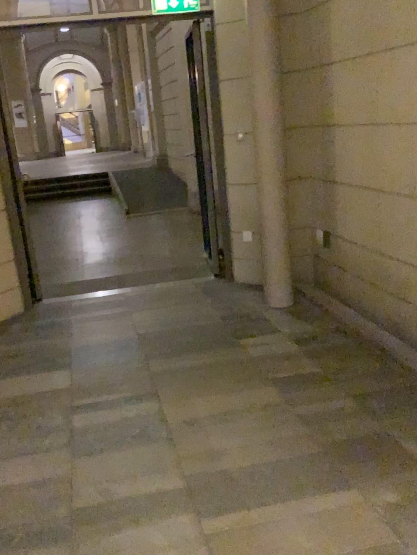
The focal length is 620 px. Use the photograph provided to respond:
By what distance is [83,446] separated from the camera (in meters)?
2.76

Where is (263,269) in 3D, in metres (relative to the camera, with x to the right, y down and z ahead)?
(0.43, -0.06, 4.85)

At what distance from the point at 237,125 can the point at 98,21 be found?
133 centimetres

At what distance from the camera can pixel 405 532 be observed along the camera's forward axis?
207 centimetres

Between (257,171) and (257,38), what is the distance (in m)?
0.93

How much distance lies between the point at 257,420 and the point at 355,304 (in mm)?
1702

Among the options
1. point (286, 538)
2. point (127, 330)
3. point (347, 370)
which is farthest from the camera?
point (127, 330)

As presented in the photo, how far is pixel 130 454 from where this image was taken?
8.74ft

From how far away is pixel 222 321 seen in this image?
168 inches

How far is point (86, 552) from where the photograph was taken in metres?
2.07

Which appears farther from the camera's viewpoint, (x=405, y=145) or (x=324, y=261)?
(x=324, y=261)

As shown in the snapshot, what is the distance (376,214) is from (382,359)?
3.09 ft

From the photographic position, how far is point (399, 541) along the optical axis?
2032 mm

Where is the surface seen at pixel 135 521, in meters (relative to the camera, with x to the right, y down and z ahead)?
(-0.26, 0.88, 2.22)

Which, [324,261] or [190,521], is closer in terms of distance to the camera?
[190,521]

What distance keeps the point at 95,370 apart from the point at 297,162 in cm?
226

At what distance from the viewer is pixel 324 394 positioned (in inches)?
122

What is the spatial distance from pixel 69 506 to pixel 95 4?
385 cm

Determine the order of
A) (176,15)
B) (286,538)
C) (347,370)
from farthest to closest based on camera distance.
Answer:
(176,15) → (347,370) → (286,538)

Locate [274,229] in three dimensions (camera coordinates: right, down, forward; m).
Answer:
(0.47, -0.34, 4.36)

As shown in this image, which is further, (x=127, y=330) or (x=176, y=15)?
(x=176, y=15)

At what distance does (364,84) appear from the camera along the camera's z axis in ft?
12.4

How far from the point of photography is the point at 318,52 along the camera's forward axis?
4.36 metres
